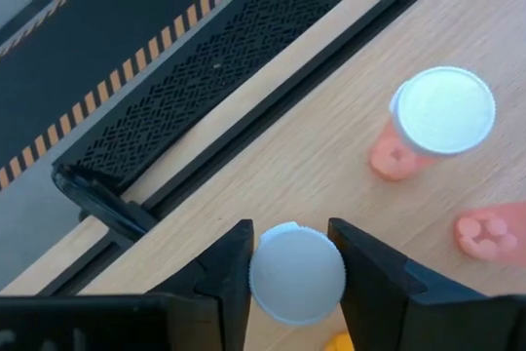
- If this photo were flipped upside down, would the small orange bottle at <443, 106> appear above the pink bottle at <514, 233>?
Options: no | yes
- no
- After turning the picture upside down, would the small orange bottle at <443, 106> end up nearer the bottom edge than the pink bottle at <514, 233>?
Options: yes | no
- yes
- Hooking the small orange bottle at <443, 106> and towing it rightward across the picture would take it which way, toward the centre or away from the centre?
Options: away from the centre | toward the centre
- away from the centre
